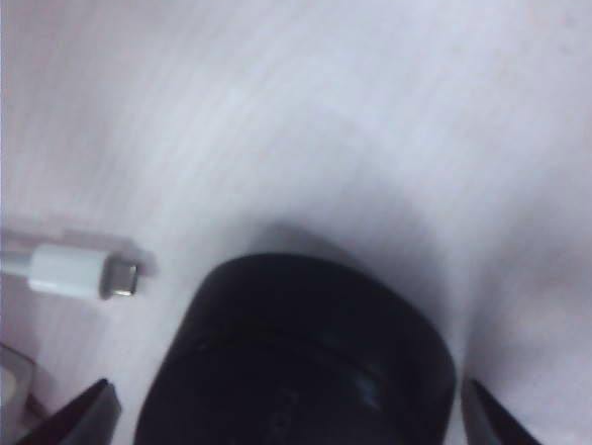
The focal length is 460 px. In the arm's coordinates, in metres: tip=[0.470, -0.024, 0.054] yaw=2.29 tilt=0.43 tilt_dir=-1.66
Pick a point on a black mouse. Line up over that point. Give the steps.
Black mouse: at (298, 358)
Where the gripper would land: (287, 387)
Error right in the image ~ 0.007 m
Error up in the image ~ 0.014 m
Image right, in the arm's axes = (cos(yaw), sin(yaw)) = (cos(2.29), sin(2.29)) = (-0.659, 0.752)
Image up, in the arm's axes = (-sin(yaw), cos(yaw)) = (-0.752, -0.659)
Move = error right * image right + error up * image up = 0.007 * (-0.659, 0.752) + 0.014 * (-0.752, -0.659) = (-0.015, -0.004) m
Goal = tip + move = (0.470, -0.024) + (-0.015, -0.004) = (0.455, -0.028) m
Distance to move = sqrt((-0.015)**2 + (-0.004)**2) = 0.016 m
Lined up before the move (within 0.02 m)? 0.016 < 0.02, so yes
